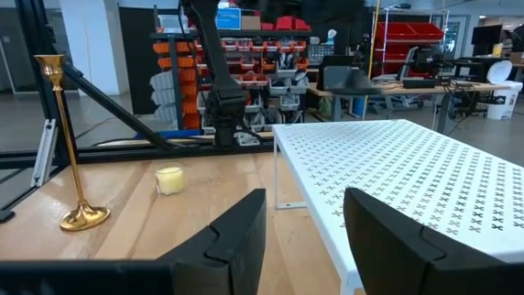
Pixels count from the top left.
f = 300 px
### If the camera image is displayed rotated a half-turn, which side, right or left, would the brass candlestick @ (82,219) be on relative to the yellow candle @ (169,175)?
right

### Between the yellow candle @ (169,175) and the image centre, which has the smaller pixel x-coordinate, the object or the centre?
the object

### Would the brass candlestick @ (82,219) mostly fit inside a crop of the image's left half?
yes

